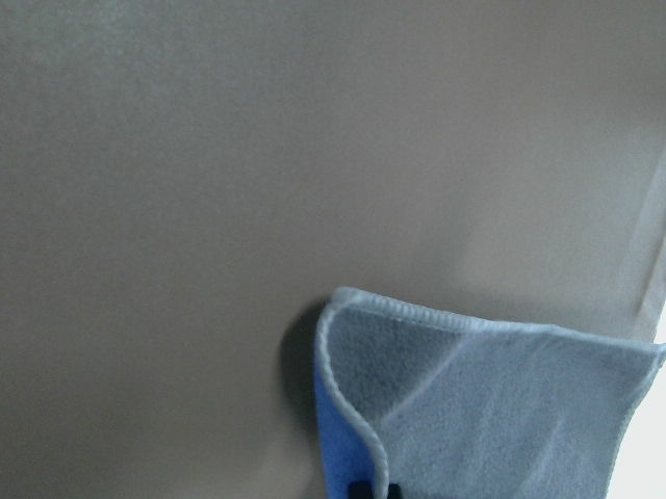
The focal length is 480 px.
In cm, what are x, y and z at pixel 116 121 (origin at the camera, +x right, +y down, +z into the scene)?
(-5.4, -3.1, 11.9)

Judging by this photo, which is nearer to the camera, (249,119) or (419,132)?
(249,119)

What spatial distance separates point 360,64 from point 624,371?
0.213m

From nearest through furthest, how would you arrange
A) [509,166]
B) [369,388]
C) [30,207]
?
[30,207] → [369,388] → [509,166]

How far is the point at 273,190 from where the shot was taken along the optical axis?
14.4 cm

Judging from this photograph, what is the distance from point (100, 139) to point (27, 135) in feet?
0.050

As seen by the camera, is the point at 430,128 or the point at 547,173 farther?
the point at 547,173

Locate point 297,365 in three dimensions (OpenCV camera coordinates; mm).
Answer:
(-12, 38, 155)

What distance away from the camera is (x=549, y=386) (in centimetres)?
23.1

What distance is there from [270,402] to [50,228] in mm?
80

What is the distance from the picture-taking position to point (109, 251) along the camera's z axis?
0.121m

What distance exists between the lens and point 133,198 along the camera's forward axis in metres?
0.123

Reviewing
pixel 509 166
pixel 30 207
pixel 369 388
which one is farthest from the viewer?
pixel 509 166

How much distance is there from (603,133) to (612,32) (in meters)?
0.050

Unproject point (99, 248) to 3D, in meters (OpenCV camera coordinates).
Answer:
(-0.058, 0.000, 0.120)

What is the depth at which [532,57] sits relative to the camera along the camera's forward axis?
0.672ft

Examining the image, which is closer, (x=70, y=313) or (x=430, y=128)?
(x=70, y=313)

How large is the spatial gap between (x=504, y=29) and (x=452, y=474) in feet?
0.598

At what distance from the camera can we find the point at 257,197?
0.465ft

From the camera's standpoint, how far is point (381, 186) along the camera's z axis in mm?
167

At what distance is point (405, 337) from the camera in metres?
0.172

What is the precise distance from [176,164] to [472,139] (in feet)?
0.382

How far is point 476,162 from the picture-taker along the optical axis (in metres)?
0.192
